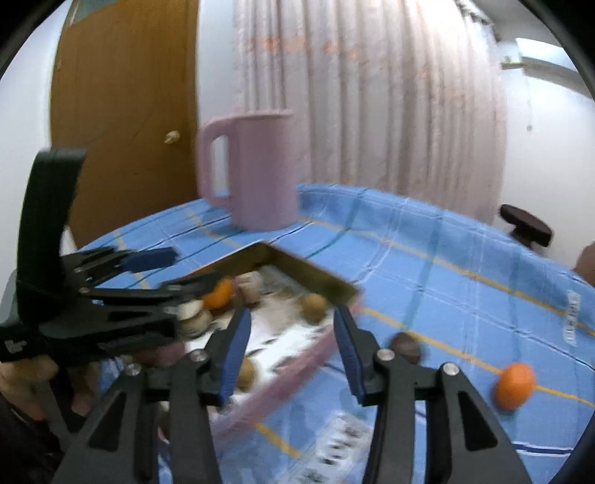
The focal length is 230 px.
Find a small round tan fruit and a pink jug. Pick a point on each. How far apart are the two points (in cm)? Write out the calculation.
Small round tan fruit: at (315, 306), depth ≈ 21.3 cm
Pink jug: at (261, 200), depth ≈ 39.0 cm
Gap in the image plane ≈ 16.2 cm
Depth gap = 39.0 - 21.3 = 17.7 cm
Straight-line distance = √(gap in the image plane² + depth gap²) = √(16.2² + 17.7²) = 24.0 cm
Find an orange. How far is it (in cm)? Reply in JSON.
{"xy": [215, 301], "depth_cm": 21.8}
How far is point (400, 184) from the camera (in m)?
1.242
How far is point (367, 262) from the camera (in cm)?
31.4
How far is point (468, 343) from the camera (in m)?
0.173
